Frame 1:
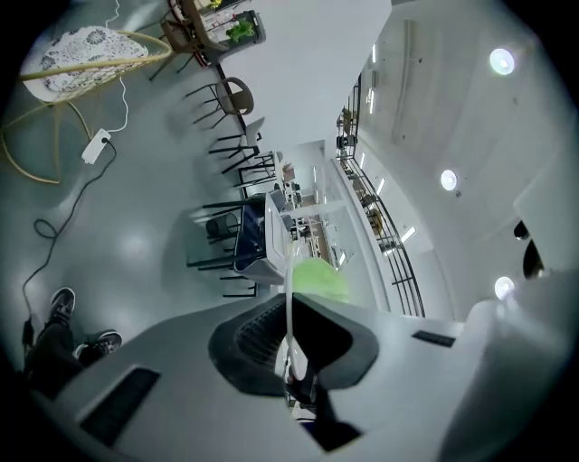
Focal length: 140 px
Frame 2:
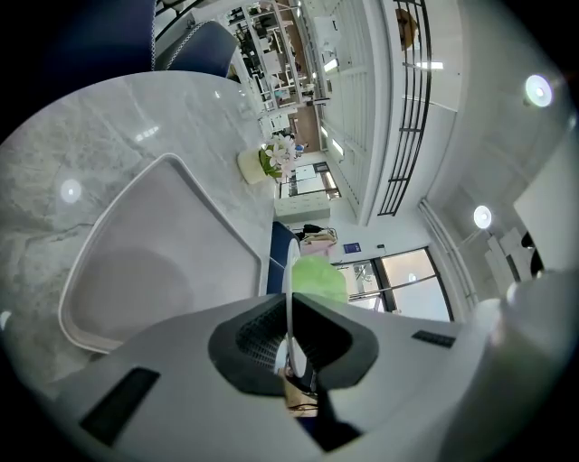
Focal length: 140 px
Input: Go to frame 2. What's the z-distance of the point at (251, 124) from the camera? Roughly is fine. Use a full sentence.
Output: From where the picture was taken, the point at (251, 124) is about 0.6m away.
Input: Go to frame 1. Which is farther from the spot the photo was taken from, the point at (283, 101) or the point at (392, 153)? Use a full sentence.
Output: Comparing the point at (283, 101) with the point at (392, 153), the object at greater depth is the point at (392, 153).
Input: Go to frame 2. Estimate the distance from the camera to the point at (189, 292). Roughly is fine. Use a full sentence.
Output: The point at (189, 292) is at a depth of 0.2m.
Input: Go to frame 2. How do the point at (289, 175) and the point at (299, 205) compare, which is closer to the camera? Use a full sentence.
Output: From the camera's viewpoint, the closer of the point at (289, 175) and the point at (299, 205) is the point at (289, 175).
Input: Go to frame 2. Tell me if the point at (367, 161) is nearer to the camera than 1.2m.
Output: no
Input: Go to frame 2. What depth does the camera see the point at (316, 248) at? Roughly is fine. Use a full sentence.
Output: The image puts the point at (316, 248) at a depth of 3.2m.
